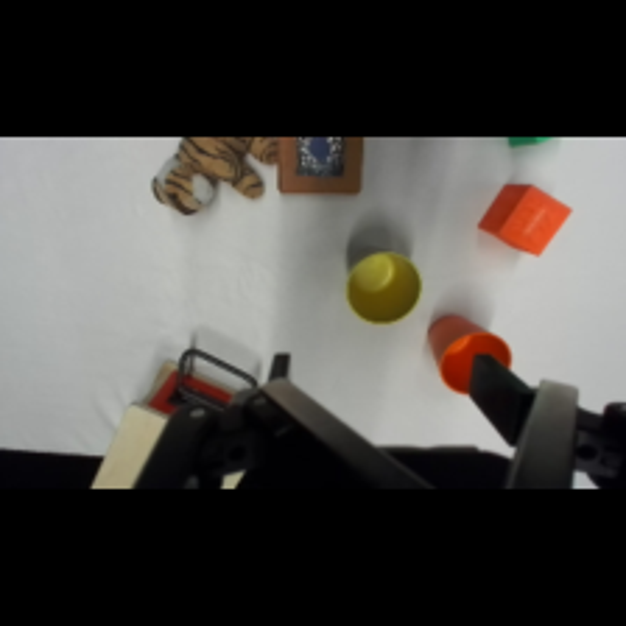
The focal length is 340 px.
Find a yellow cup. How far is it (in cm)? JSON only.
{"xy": [384, 289], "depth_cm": 42.8}
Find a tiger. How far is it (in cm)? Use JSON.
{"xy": [185, 183], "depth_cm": 35.0}
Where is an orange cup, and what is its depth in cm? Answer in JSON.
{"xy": [454, 342], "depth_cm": 38.1}
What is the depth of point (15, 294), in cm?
44.2
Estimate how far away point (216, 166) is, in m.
0.339
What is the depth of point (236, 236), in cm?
41.6
